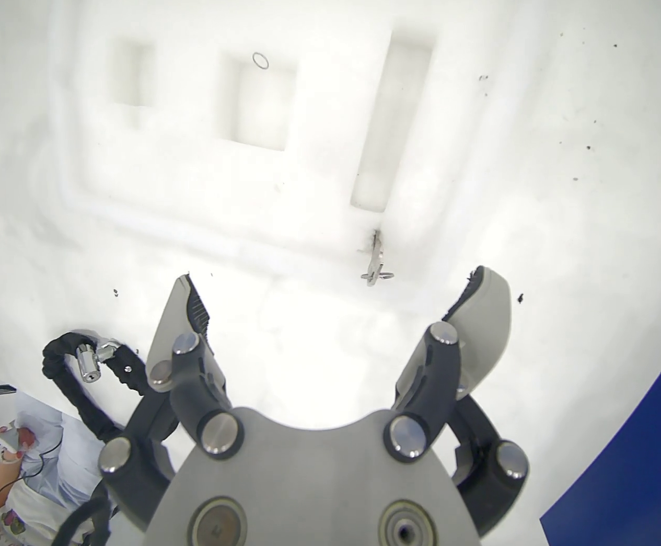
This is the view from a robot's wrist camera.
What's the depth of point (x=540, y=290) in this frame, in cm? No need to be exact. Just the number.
19
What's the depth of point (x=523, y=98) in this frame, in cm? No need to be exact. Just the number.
15
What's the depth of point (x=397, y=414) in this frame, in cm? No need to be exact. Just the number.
6
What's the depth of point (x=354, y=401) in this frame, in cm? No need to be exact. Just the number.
26
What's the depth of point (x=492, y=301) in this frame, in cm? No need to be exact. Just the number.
9
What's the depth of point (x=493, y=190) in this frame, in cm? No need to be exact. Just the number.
17
